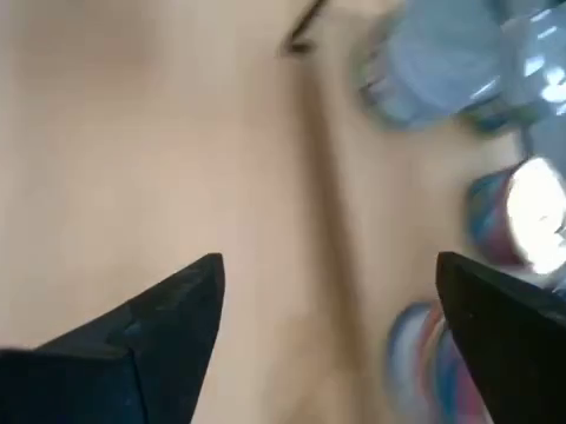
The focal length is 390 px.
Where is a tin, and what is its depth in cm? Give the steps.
Pixel: (524, 217)
Edges: (504, 170), (545, 275)
Size in the image = √((545 − 504)² + (275 − 170)²) = 113 px
True size ≈ 8.6 cm
Distance = focal length × true size ÷ size in the image = 390 × 8.6 ÷ 113 = 29.7 cm
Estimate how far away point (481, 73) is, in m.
0.256
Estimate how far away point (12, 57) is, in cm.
23.3
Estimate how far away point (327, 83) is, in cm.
27.7
